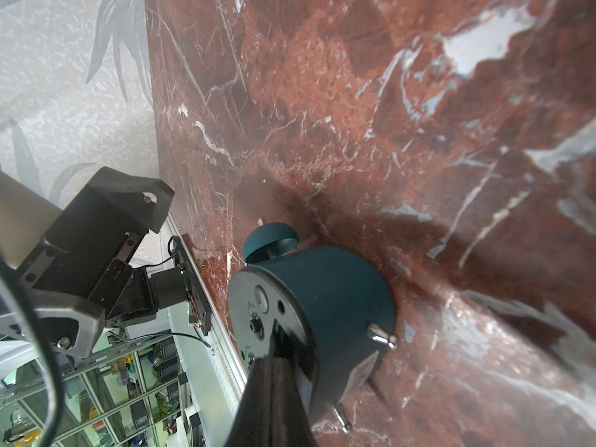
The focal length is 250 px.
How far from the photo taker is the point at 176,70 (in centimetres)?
32.8

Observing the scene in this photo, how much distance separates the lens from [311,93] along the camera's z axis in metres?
0.144

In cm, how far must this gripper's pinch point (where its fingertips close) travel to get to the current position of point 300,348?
1.4

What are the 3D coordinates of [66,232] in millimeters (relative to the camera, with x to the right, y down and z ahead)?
(-170, 6, 165)

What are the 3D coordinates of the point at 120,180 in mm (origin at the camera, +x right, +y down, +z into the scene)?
(-139, -32, 181)

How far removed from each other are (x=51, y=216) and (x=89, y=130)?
44.2 centimetres

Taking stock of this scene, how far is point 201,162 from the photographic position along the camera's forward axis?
31.3 cm

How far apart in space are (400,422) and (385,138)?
0.436ft

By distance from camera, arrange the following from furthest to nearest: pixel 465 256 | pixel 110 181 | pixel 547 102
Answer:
1. pixel 110 181
2. pixel 465 256
3. pixel 547 102

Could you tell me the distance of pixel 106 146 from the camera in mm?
525

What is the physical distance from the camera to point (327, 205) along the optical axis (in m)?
0.150

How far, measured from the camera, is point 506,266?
91mm

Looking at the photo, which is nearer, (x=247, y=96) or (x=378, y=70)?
(x=378, y=70)

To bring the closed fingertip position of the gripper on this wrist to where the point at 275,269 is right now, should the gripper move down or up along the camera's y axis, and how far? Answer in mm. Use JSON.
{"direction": "up", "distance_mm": 31}

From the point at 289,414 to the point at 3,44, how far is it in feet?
2.185

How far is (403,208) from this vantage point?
0.114 m

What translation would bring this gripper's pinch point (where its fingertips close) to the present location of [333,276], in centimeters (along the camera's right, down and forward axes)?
(2.6, -2.9, 2.2)

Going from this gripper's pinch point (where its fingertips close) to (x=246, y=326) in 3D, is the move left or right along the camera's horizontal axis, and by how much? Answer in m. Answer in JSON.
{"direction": "left", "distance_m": 0.018}

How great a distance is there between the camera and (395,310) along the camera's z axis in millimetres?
126

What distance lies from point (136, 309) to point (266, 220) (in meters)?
0.308

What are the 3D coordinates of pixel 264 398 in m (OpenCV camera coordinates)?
(-0.010, 0.046, 0.071)

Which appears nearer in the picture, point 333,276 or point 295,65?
point 333,276

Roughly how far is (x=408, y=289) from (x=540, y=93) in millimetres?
76

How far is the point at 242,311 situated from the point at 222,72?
7.74 inches

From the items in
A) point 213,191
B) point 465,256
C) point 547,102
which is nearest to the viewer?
point 547,102

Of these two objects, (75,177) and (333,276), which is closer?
(333,276)

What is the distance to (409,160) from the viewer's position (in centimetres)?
10.9
